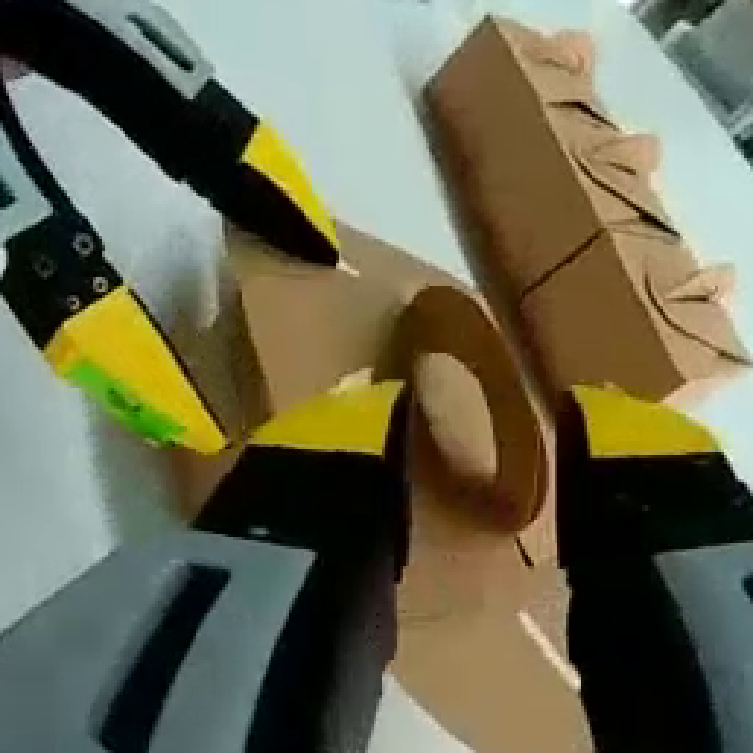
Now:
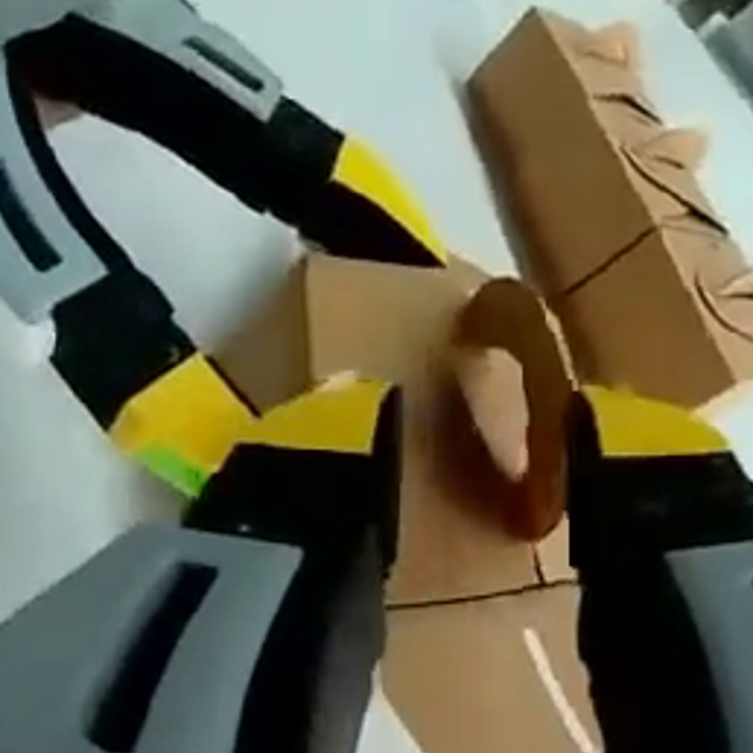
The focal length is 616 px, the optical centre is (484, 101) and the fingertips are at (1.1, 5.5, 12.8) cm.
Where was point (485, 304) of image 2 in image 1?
[429, 303]
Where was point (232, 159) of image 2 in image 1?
[157, 130]
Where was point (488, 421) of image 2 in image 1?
[449, 418]
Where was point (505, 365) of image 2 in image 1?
[457, 364]
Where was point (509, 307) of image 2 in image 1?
[451, 306]
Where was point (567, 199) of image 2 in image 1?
[521, 204]
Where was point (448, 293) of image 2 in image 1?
[385, 294]
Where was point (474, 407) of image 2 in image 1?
[431, 403]
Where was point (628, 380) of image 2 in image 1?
[613, 381]
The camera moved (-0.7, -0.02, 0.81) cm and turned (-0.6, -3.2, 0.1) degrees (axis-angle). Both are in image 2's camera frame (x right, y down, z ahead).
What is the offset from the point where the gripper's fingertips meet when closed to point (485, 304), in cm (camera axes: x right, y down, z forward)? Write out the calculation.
In image 1: (429, 303)
Lens distortion: too large to triangulate
Depth by eye: about 16.1 cm
Right of the camera: about 0.0 cm
Down from the camera: about 5.5 cm
Offset = (right, down, depth) - fingertips = (0.0, 5.5, 16.1) - (1.1, 5.5, 12.8) = (-1.1, 0.0, 3.3) cm
Would the fingertips close on that exact spot? no
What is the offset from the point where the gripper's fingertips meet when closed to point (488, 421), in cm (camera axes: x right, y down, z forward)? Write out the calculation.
In image 1: (449, 418)
Lens distortion: too large to triangulate
Depth by eye: about 14.6 cm
Right of the camera: about 0.1 cm
Down from the camera: about 8.4 cm
Offset = (right, down, depth) - fingertips = (0.1, 8.4, 14.6) - (1.1, 5.5, 12.8) = (-1.0, 2.9, 1.8) cm
Would the fingertips close on that exact spot? no
